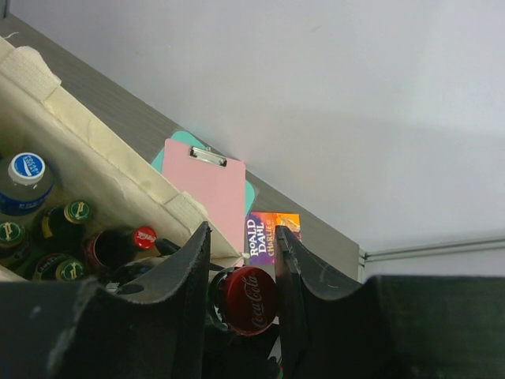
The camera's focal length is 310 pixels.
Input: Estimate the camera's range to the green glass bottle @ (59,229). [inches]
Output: 15.4
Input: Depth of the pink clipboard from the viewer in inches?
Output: 28.8
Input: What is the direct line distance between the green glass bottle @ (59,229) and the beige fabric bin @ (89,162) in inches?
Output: 5.3
